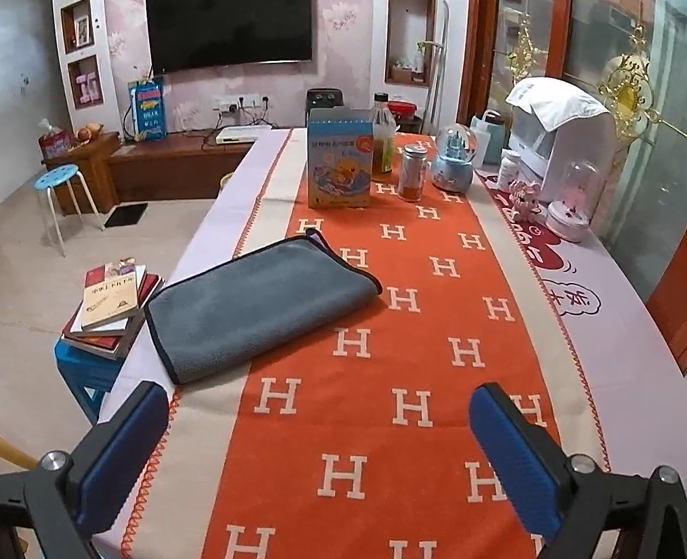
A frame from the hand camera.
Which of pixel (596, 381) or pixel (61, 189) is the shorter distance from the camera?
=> Pixel (596, 381).
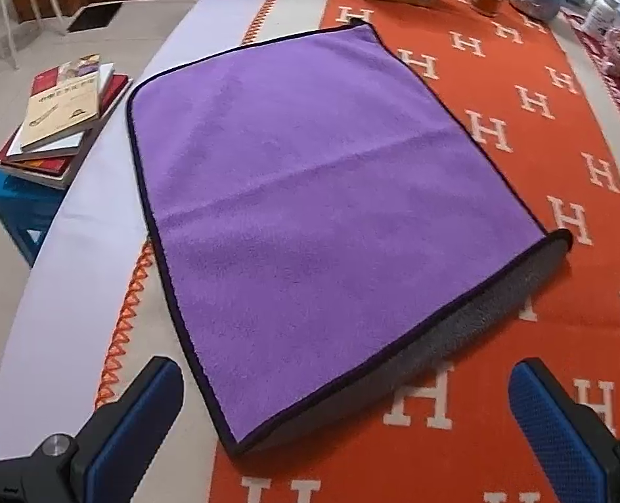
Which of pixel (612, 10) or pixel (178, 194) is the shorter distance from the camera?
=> Pixel (178, 194).
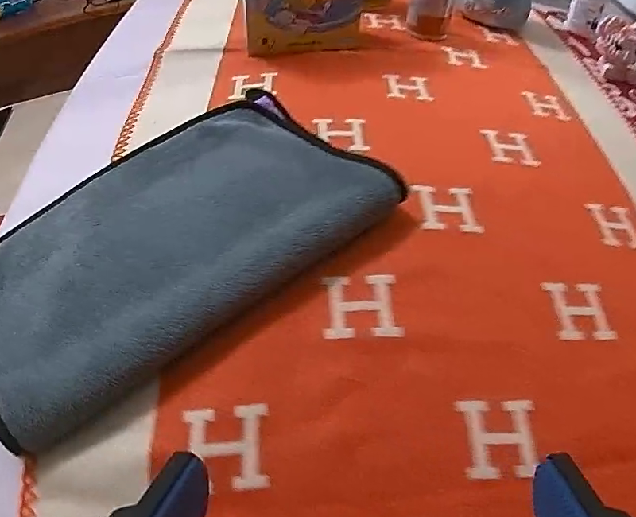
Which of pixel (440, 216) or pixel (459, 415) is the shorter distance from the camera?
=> Pixel (459, 415).
